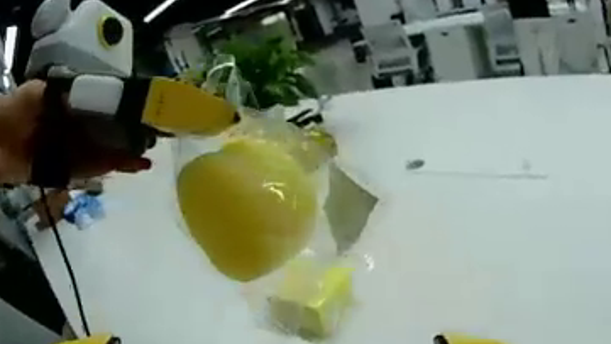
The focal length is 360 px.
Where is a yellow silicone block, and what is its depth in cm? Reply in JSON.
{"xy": [313, 295], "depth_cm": 36.5}
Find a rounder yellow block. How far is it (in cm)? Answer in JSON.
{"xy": [246, 197], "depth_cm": 17.0}
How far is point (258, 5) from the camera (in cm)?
512.1
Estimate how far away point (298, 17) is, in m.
5.178
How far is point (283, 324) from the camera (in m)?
0.394
